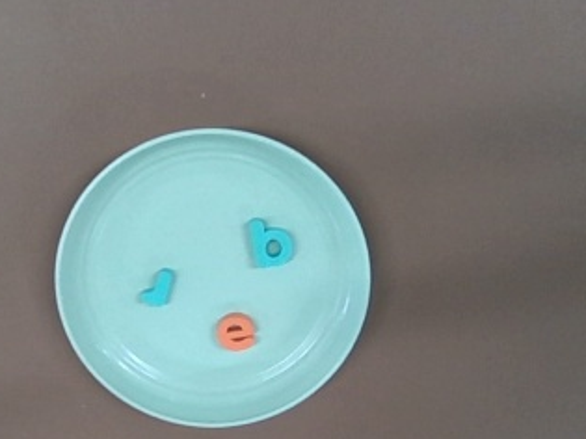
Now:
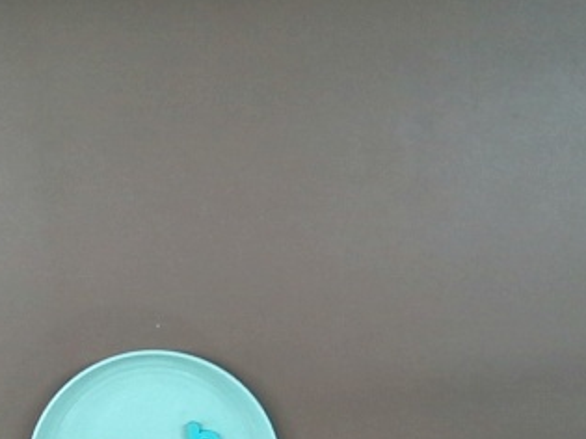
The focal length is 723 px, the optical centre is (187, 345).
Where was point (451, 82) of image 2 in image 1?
out of view
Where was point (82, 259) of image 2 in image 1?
[95, 9]
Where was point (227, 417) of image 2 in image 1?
[300, 210]
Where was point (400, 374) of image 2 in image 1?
[531, 137]
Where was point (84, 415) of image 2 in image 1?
[119, 220]
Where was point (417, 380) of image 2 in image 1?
[554, 143]
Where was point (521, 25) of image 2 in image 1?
out of view
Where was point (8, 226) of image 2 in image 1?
out of view
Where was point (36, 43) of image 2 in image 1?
out of view
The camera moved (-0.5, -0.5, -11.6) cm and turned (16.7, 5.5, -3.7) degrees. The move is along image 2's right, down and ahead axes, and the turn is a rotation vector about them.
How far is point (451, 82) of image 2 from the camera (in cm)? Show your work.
Match in image 1: out of view, so can't triangulate
Estimated depth ≈ 55.6 cm
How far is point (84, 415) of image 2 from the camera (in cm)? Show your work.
Match in image 1: (119, 220)
Lens distortion: small
Corrected for the turn = (119, 220) rotated by (-16.7, -5.5, 3.7) degrees = (50, 426)
Disparity in x = 50 - 84 = -34 px
Pixels from centre = 50 - 187 = -137 px
Depth = (focal length × move right - pixels from centre × move ahead) / disparity = (723 × (-0.5) - (-137) × (-11.6)) / (-34) = (-361.5 - 1589.2) / (-34) = -1950.7 / (-34) = 57.4 cm
